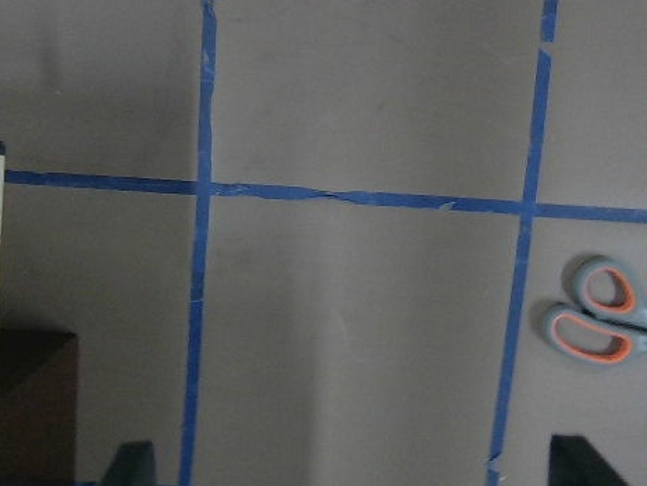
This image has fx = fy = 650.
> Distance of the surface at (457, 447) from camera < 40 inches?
yes
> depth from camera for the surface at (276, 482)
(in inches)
20.1 inches
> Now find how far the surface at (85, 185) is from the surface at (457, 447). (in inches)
13.5 inches
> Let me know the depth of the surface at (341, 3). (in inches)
17.7 inches
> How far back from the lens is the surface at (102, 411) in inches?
19.5 inches
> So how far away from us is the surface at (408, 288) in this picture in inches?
19.2 inches
